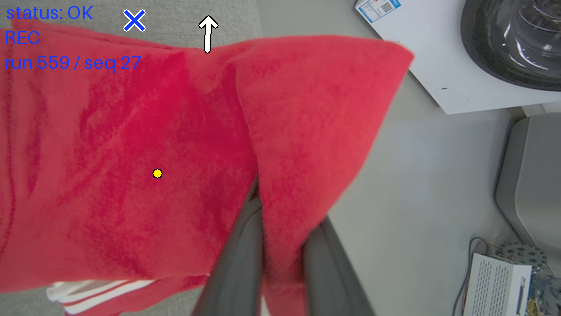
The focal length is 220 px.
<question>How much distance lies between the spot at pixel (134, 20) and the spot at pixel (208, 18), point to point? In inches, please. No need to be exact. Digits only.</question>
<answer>2</answer>
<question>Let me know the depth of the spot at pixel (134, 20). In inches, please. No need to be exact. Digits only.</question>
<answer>5</answer>
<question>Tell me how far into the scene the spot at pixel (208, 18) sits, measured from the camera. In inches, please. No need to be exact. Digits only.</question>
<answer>7</answer>
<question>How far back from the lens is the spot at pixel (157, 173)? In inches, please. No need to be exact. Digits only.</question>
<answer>5</answer>
